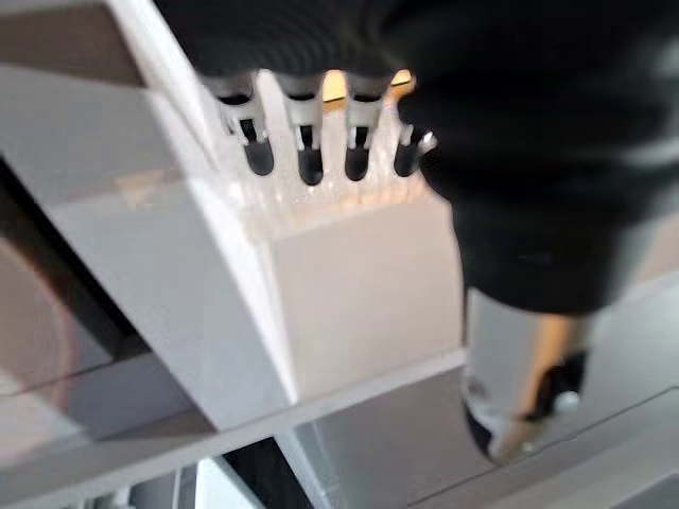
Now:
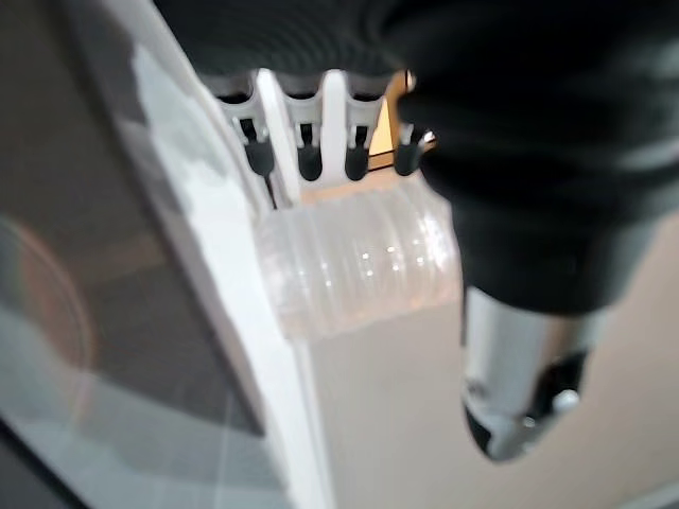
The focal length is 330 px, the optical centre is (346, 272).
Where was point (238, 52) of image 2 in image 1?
on the gripper
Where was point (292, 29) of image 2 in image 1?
on the gripper
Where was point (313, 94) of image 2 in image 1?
on the gripper
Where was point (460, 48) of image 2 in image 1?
on the gripper
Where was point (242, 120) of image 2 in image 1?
on the gripper
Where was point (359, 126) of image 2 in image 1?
on the gripper
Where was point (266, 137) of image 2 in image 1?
on the gripper
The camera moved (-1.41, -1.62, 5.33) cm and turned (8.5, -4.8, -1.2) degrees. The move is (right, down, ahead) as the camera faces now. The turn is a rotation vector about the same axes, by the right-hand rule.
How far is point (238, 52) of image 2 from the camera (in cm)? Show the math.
Match in image 1: it moves with the camera, so can't triangulate
Estimated depth ≈ 7.9 cm
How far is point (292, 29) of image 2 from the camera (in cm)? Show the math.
Match in image 1: it moves with the camera, so can't triangulate
Estimated depth ≈ 6.7 cm
